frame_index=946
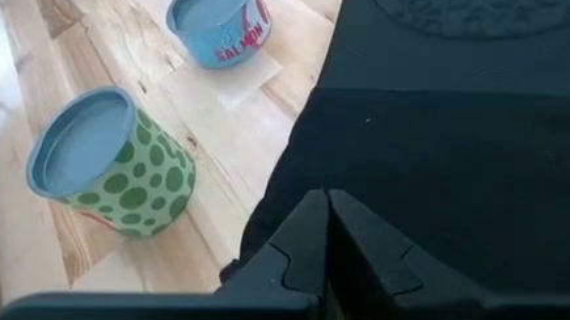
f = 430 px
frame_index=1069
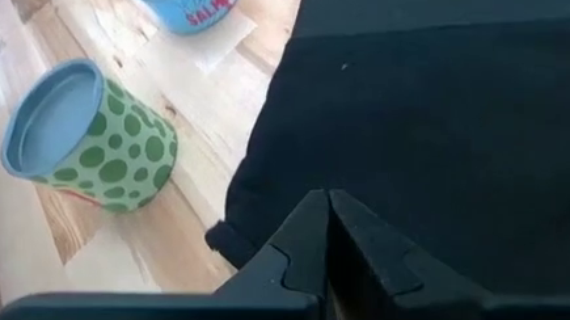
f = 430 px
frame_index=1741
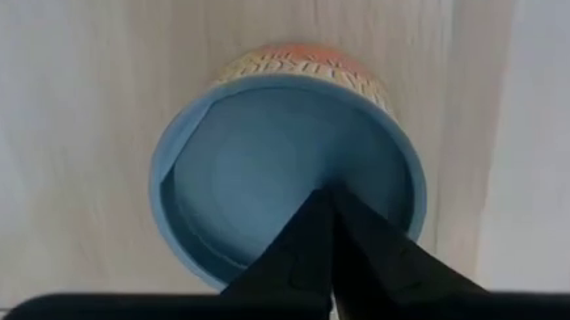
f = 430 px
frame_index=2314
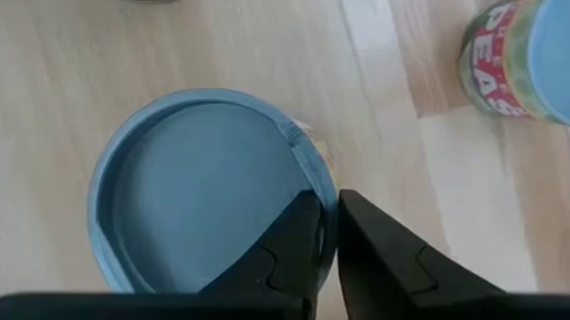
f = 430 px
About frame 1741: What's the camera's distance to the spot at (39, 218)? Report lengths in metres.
~0.154 metres
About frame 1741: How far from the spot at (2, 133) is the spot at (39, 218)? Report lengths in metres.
~0.034 metres
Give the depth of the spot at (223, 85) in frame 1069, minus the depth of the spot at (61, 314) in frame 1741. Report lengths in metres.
0.211 metres
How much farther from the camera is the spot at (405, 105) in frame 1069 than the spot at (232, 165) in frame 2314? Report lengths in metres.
0.053 metres
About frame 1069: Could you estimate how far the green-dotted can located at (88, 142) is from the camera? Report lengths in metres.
~0.190 metres
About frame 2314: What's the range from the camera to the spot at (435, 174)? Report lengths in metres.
~0.227 metres
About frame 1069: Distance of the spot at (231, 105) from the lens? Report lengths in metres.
~0.237 metres
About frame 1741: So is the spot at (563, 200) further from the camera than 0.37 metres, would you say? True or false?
False
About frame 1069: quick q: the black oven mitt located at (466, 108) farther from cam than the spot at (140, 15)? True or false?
False
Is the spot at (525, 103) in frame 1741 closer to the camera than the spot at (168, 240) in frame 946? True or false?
True
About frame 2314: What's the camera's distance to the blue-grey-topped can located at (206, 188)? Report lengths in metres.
~0.121 metres
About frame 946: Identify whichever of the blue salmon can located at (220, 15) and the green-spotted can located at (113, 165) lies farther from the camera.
The blue salmon can
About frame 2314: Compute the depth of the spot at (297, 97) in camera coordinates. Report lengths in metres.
~0.169 metres
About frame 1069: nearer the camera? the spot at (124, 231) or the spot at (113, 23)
The spot at (124, 231)
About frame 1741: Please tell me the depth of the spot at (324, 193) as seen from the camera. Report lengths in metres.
~0.102 metres
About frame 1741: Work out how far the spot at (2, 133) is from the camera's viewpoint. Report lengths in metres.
~0.138 metres
